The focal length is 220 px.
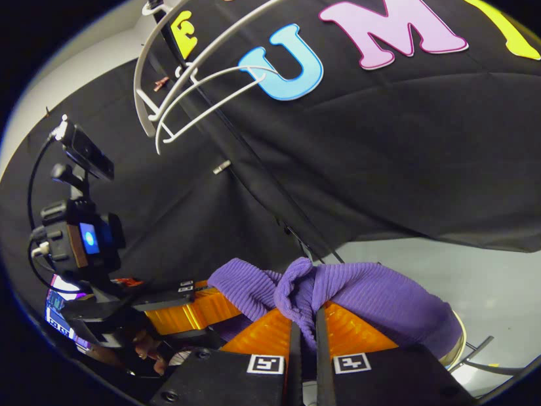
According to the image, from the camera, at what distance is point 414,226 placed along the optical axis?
0.641 metres

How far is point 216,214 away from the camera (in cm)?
109.1

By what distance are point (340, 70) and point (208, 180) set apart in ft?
2.832

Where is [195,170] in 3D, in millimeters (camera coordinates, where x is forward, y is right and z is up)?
(1066, -409, 196)

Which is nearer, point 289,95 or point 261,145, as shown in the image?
point 289,95

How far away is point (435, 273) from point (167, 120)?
1.412 meters

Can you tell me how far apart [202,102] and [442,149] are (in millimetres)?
1034

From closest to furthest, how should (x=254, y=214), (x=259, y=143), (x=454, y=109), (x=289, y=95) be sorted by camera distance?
(x=454, y=109) < (x=289, y=95) < (x=259, y=143) < (x=254, y=214)

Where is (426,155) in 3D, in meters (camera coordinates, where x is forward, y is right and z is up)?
(0.489, 0.462, 0.170)

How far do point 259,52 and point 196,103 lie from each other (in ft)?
1.652

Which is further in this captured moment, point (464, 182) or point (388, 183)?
point (388, 183)

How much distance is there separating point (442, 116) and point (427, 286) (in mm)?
574

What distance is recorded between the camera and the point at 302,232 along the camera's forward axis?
0.834 m

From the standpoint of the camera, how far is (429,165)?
1.649ft

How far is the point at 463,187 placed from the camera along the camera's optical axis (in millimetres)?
452

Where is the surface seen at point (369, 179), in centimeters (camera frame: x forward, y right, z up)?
(68.3, 35.0, 9.8)

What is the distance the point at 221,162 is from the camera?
3.625 ft

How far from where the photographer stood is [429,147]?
1.532 ft

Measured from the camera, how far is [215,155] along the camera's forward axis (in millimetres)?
1090

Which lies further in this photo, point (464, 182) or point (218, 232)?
point (218, 232)

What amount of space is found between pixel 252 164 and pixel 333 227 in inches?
20.84

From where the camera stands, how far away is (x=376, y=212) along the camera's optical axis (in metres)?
0.720

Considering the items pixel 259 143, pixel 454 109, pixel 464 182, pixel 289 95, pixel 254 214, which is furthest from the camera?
pixel 254 214
